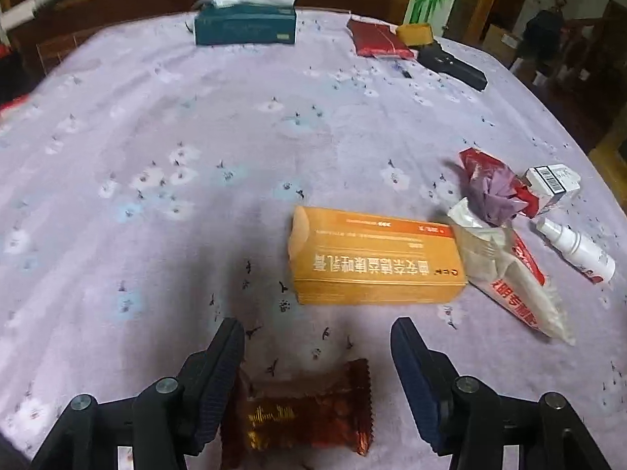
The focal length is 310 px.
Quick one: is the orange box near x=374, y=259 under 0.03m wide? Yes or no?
No.

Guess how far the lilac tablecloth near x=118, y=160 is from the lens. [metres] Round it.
The depth is 0.22m.

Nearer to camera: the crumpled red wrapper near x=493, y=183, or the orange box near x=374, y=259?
The orange box is nearer the lens.

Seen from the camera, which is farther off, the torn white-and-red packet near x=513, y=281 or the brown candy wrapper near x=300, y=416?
I think the torn white-and-red packet.

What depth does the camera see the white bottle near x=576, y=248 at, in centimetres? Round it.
21cm, roughly.

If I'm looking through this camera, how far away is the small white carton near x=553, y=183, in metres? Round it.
Close to 0.23m.

